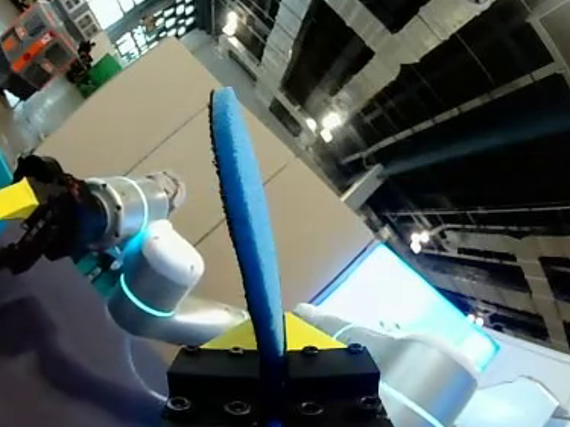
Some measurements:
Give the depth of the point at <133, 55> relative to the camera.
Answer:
6.672 meters
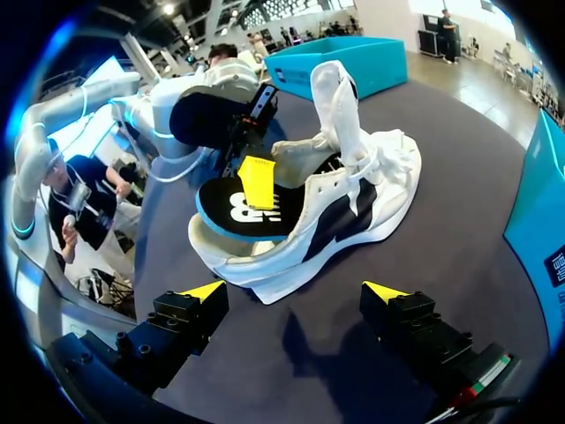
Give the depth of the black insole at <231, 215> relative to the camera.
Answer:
0.127 meters
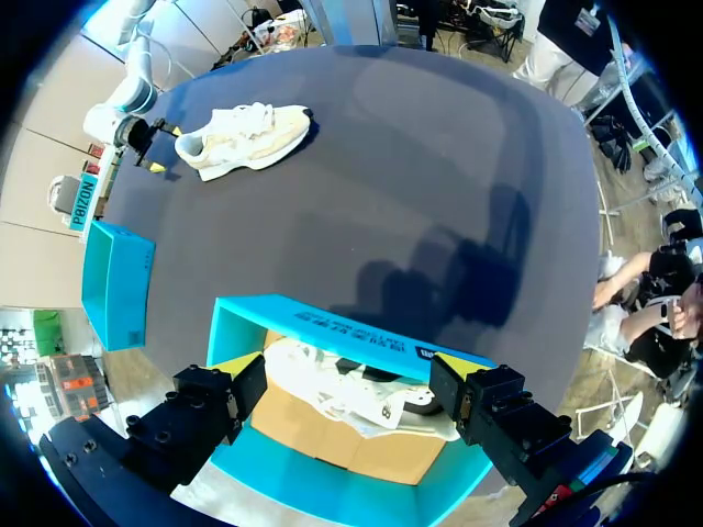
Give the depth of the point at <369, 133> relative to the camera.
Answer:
0.364 meters
